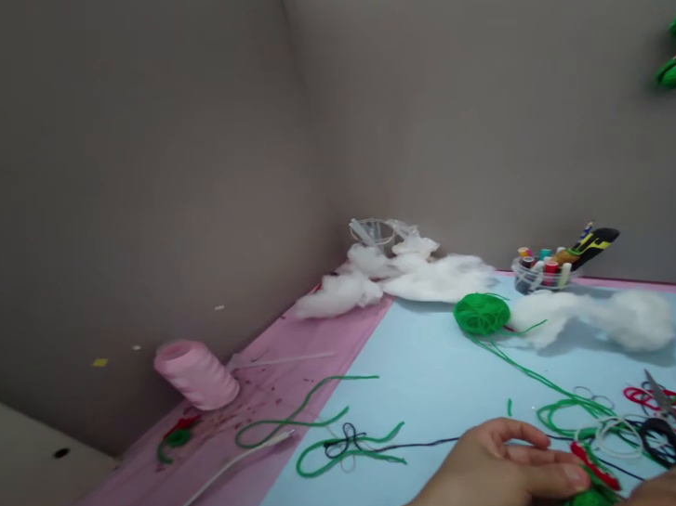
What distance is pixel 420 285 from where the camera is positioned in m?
0.467

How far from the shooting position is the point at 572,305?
32.7 centimetres

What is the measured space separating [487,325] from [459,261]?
190 mm

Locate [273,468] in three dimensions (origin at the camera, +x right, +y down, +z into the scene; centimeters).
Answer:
(-5.9, 26.6, 25.5)

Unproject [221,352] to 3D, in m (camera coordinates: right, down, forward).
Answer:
(-0.164, 0.192, 0.427)

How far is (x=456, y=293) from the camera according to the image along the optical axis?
17.69 inches

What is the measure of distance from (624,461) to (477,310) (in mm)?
217

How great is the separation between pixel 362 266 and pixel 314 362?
0.724 ft

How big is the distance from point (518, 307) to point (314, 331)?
0.304m

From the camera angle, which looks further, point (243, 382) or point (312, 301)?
point (312, 301)

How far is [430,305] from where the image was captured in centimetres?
46.6

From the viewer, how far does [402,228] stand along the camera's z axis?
527 millimetres

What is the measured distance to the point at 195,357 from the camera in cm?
30.6

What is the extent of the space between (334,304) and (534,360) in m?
0.286

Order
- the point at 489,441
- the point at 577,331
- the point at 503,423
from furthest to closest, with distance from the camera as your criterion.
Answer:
the point at 577,331
the point at 503,423
the point at 489,441

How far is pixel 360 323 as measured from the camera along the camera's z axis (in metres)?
0.448

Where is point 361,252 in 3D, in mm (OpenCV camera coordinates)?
(42, -1, 498)

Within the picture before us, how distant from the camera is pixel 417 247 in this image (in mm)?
528

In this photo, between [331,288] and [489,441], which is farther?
[331,288]

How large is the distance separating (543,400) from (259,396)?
0.320 metres

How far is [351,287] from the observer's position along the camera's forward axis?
17.90 inches

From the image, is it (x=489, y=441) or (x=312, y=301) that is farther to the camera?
(x=312, y=301)

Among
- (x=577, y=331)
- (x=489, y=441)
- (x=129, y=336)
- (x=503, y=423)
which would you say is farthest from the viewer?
(x=129, y=336)
